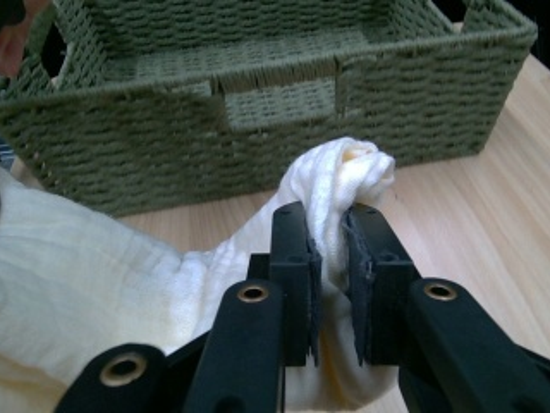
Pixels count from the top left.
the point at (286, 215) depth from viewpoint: 91 mm
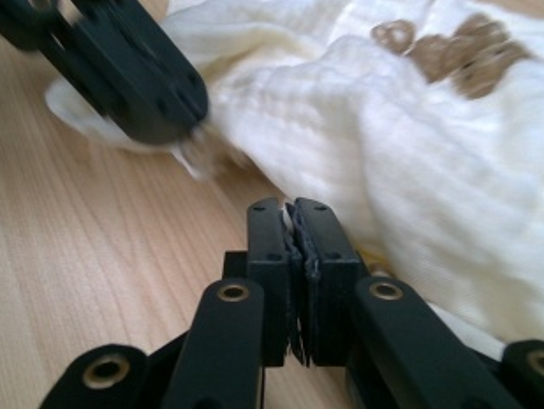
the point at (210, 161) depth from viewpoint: 151 mm
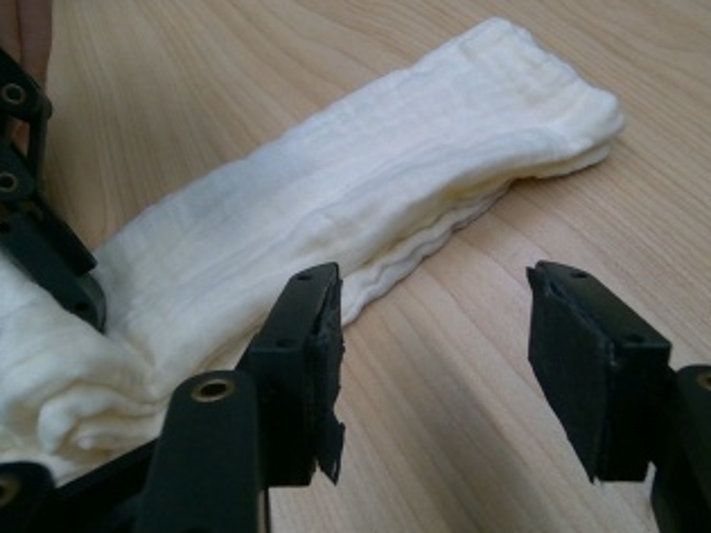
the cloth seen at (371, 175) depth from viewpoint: 161 mm
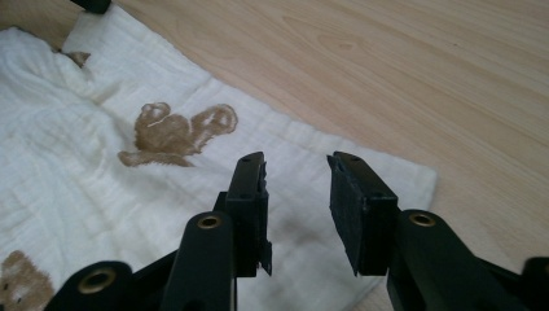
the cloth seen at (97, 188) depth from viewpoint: 164 mm
